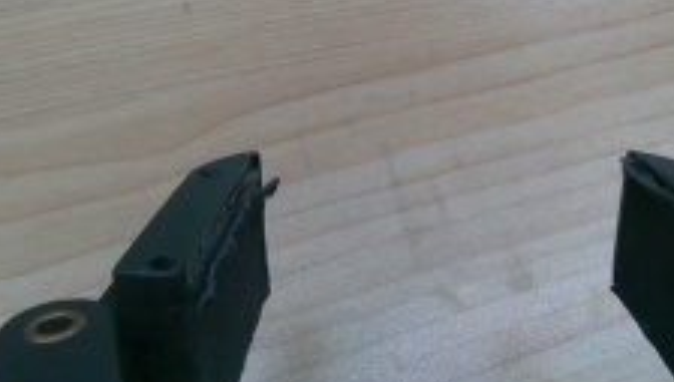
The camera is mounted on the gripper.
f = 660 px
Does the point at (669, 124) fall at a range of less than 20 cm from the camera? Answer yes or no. Yes
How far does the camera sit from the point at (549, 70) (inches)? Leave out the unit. 6.6
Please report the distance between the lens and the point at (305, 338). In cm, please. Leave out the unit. 14.0
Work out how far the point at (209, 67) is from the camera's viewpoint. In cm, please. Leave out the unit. 17.4
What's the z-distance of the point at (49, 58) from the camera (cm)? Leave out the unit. 17.8
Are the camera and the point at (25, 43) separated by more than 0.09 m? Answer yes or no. Yes
